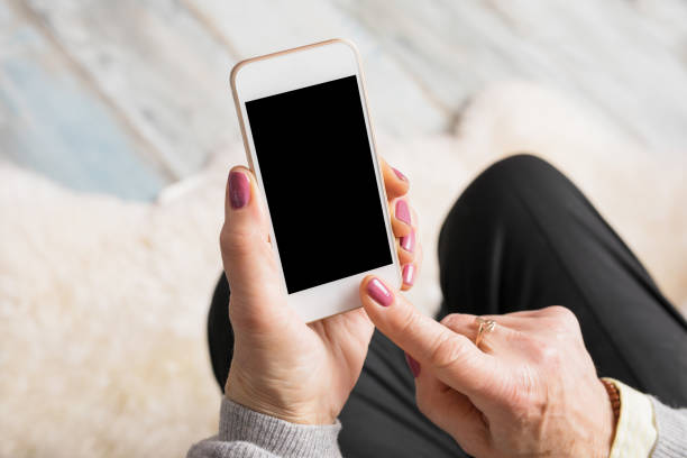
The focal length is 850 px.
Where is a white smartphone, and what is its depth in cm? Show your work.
Location: (317, 172)
Endpoints: (292, 51), (344, 311)
Span in the image = sqrt((344 - 292)^2 + (311 - 51)^2) = 265 px
Physical span ≈ 13.4 cm
Depth = focal length * physical span / span in the image = 850 * 13.4 / 265 = 43.0 cm
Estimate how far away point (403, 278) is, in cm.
45.5
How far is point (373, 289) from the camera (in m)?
0.407
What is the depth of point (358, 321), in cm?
45.9
